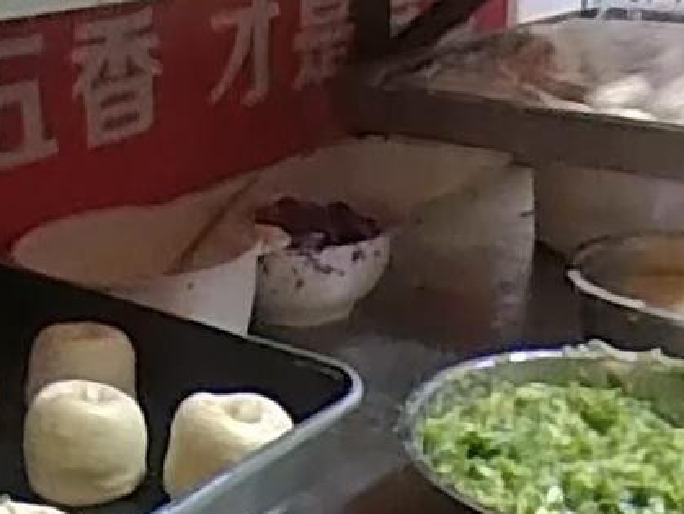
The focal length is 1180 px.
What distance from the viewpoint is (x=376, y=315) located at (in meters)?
1.034

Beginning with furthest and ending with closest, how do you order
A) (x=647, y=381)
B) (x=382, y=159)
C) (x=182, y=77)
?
(x=382, y=159) > (x=182, y=77) > (x=647, y=381)

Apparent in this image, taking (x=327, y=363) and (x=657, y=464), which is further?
(x=657, y=464)

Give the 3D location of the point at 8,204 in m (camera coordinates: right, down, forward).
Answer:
(-0.259, -0.041, 0.923)

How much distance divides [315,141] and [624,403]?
20.16 inches

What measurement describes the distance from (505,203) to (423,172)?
0.121 metres

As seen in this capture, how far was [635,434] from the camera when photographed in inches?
28.06

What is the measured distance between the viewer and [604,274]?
1015 mm

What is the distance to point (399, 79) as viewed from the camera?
1.185m

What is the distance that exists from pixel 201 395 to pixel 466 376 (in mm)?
250

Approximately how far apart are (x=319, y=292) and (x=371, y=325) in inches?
2.11

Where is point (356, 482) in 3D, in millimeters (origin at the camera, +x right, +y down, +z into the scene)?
(10, 157, 820)

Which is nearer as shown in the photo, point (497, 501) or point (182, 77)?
point (497, 501)

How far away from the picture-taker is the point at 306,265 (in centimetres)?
101.5

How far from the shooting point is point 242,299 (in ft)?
2.840

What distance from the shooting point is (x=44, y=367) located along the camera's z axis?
25.48 inches

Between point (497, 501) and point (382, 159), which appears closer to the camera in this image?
point (497, 501)

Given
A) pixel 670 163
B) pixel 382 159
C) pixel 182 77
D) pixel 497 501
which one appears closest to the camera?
pixel 497 501

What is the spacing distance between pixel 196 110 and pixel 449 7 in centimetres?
34.9

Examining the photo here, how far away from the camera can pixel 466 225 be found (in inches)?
51.95

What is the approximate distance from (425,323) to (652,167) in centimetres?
24.2

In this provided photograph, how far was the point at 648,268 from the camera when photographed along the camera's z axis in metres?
1.010

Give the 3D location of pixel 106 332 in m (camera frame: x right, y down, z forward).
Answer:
(-0.132, 0.042, 0.663)
